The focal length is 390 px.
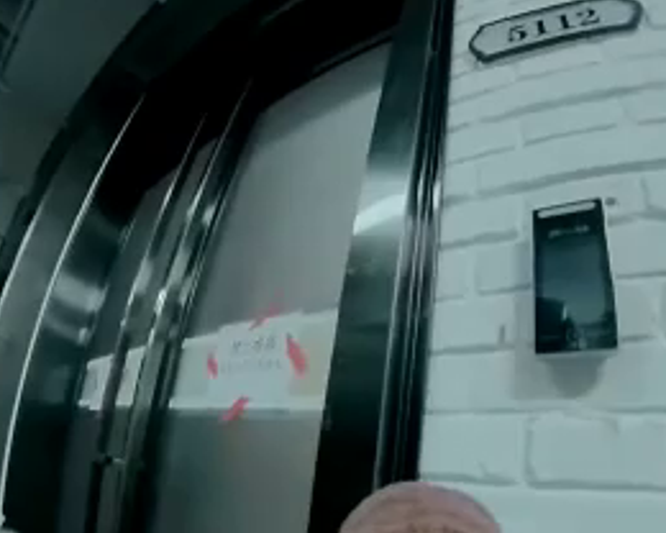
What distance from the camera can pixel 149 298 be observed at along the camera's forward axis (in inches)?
50.20

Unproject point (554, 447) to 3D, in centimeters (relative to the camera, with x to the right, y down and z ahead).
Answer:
(18.4, 14.5, 26.3)

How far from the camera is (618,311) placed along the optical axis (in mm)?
287

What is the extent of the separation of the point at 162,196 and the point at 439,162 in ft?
5.428

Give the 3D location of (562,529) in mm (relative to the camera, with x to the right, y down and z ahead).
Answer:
(180, 204, 224)

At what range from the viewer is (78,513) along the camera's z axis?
119.2 cm

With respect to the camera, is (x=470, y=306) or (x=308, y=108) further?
(x=308, y=108)

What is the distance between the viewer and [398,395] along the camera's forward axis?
35.4 cm

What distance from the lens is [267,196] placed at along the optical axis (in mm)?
1184

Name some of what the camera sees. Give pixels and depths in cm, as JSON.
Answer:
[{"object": "number plate", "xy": [557, 26], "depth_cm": 52.1}]

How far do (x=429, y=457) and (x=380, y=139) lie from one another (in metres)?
0.426

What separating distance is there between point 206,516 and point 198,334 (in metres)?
0.496

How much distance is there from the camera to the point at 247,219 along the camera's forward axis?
1199 mm

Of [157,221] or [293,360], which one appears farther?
[157,221]

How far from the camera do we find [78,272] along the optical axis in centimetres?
192.0

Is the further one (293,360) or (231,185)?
(231,185)

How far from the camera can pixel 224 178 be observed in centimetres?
139.2

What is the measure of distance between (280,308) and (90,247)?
161.6 centimetres
